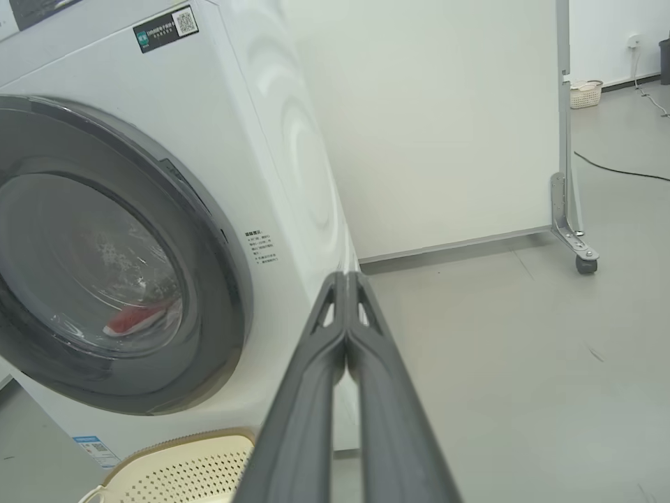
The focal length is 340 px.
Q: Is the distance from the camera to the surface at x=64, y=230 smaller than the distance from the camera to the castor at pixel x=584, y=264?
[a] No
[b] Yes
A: b
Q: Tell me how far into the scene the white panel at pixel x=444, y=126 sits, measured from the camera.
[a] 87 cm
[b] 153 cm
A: a
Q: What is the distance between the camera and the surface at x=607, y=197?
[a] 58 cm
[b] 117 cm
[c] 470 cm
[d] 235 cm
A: b
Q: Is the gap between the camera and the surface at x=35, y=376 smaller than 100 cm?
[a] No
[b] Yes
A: b
